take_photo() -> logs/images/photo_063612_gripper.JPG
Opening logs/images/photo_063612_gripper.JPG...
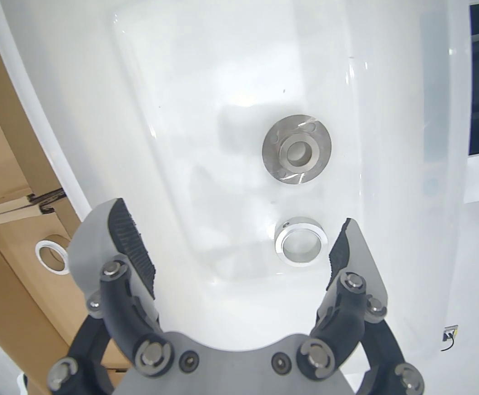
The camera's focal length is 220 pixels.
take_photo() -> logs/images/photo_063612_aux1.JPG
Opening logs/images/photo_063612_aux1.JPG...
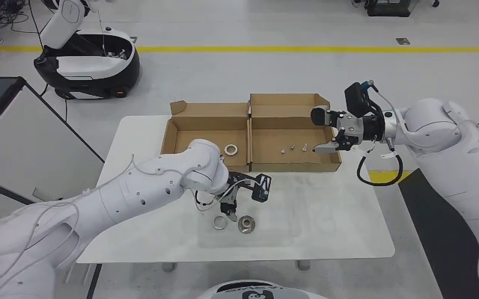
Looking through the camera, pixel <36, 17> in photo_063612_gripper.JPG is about 0.171 m away.
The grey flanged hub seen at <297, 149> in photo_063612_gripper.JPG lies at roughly 0.170 m from the camera.
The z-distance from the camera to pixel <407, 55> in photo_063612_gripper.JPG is 0.159 m.
